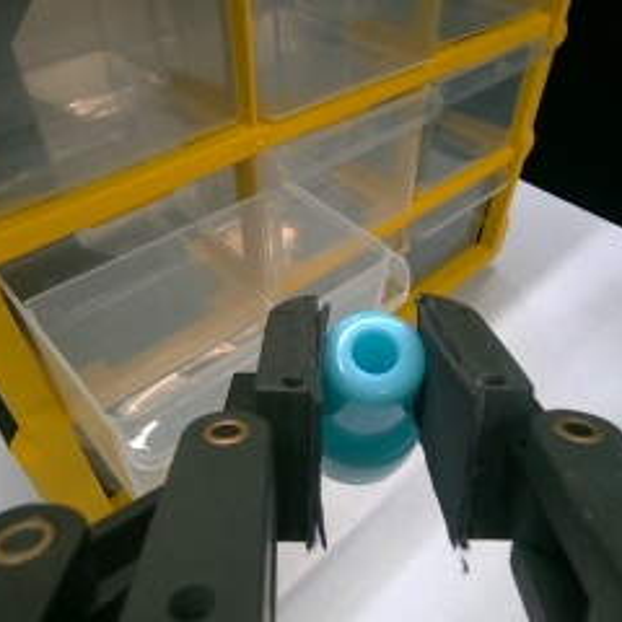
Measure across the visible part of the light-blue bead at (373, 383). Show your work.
Actual span ~ 2.9 cm
Opposite edges: (373, 312), (373, 480)
Span in pixels = 480 - 312 = 168 px
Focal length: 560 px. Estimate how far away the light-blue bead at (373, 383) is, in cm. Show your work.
Depth = focal length * actual span / span in pixels = 560 * 2.9 / 168 = 9.7 cm
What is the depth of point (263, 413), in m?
0.075
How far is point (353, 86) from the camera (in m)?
0.265
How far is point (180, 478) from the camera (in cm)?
6.2
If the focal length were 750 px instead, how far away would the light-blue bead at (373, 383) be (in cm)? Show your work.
Depth = focal length * actual span / span in pixels = 750 * 2.9 / 168 = 12.9 cm
